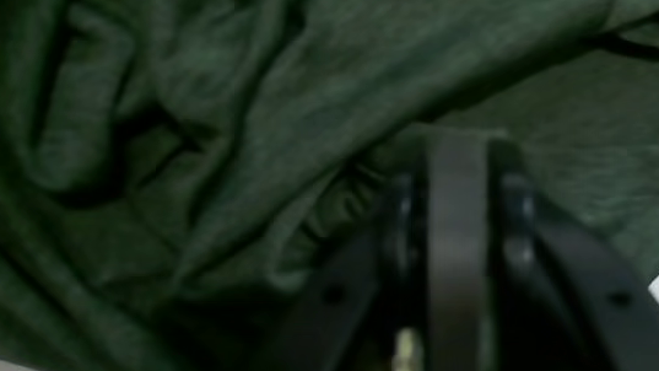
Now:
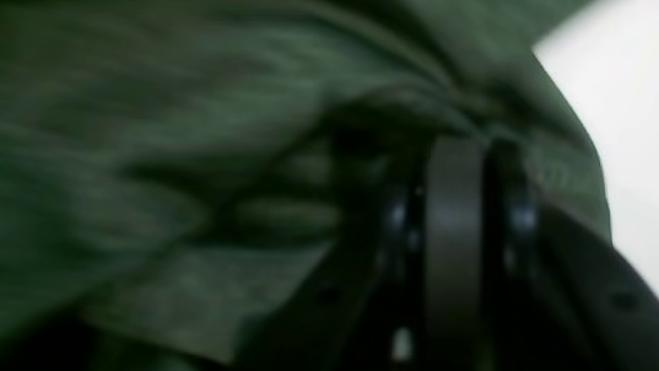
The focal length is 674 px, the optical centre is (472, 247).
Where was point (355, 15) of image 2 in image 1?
out of view
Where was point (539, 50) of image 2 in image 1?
out of view
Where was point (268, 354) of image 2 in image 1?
on the gripper
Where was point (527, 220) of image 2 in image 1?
on the gripper
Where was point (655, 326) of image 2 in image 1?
on the gripper
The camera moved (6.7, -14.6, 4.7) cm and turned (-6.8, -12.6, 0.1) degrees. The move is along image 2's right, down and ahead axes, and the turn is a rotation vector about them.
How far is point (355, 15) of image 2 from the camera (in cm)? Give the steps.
Same point in image 1: out of view, so can't triangulate
Depth: about 11.9 cm
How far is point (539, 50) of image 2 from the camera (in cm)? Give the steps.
Same point in image 1: out of view, so can't triangulate
Depth: about 12.5 cm
